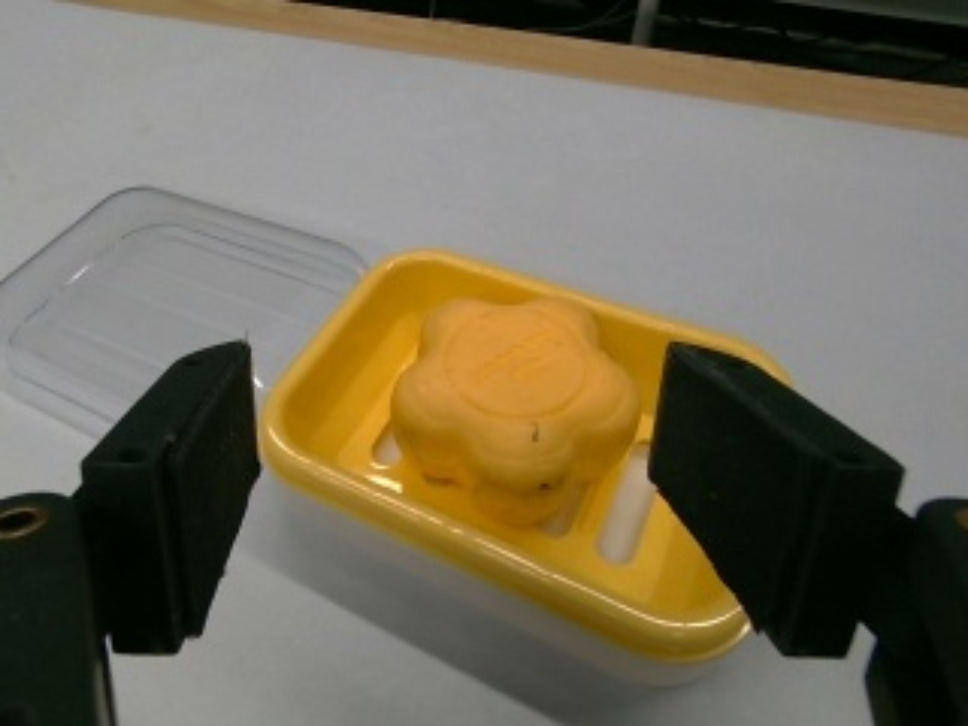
Question: Planning a pinch grasp: is the yellow flower-shaped soap at (512, 400) narrower than the 3 cm finger gap? Reply YES or NO.
Answer: NO

Question: Which object lies further away from the lens, the lid at (170, 276) or the yellow tray at (654, 582)?
Answer: The lid

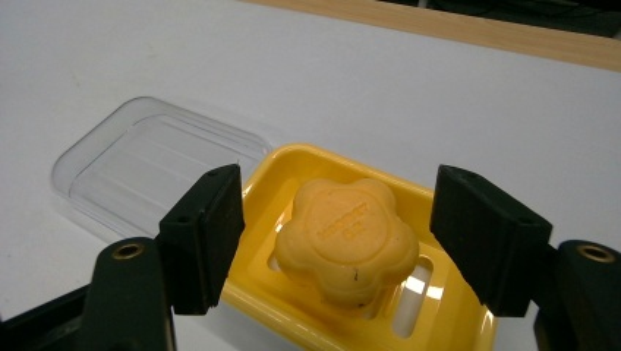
Question: Which object lies further away from the lens, the lid at (131, 168) or the yellow tray at (453, 322)?
Answer: The lid

